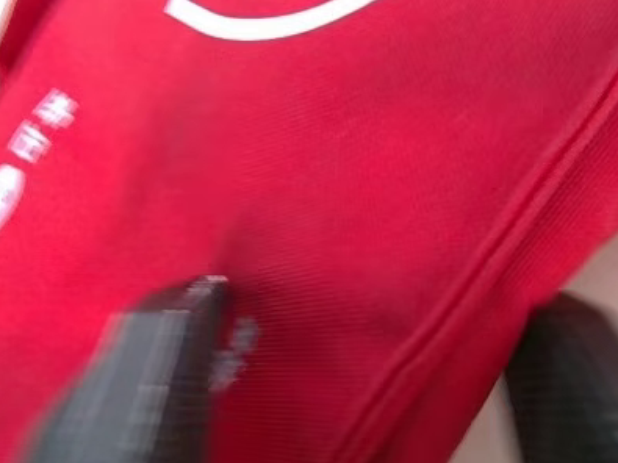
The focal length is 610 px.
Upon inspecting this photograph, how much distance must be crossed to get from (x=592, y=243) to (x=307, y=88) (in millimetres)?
54

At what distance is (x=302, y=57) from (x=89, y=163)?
0.202 ft

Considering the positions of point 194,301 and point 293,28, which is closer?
point 194,301

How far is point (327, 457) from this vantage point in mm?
77

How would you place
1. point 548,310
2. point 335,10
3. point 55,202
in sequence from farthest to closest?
point 55,202
point 335,10
point 548,310

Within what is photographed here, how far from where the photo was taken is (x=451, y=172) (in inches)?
3.35

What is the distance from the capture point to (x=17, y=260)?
0.482 ft

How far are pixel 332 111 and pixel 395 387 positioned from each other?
0.049 metres

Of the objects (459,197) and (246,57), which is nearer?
(459,197)

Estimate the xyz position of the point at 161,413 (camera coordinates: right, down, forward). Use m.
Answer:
(-0.015, 0.019, 0.062)

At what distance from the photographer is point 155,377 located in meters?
0.065

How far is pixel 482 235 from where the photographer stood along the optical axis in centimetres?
7.8

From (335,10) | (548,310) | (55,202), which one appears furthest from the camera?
(55,202)

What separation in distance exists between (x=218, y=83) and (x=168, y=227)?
3.1cm

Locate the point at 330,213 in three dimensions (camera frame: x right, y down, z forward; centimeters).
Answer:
(0.3, -0.3, 9.4)

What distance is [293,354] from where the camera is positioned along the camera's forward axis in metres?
0.087

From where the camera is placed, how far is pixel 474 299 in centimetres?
7.7

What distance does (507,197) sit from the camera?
0.259 feet

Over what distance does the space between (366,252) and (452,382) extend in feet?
0.068

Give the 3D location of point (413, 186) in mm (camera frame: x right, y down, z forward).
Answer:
(15, -6, 87)

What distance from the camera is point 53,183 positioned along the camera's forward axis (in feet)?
0.493

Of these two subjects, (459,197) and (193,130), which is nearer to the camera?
(459,197)

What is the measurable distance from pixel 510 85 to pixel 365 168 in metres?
0.023
